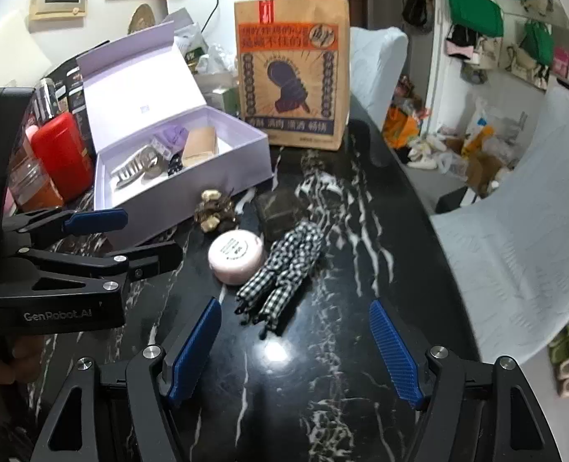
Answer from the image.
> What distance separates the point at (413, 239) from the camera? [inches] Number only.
9.3
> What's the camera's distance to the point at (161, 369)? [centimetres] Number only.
7.0
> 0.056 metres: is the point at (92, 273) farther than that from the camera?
Yep
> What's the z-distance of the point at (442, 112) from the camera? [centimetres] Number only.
157.8
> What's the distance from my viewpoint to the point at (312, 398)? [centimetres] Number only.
14.6
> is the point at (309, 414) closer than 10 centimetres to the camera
Nope
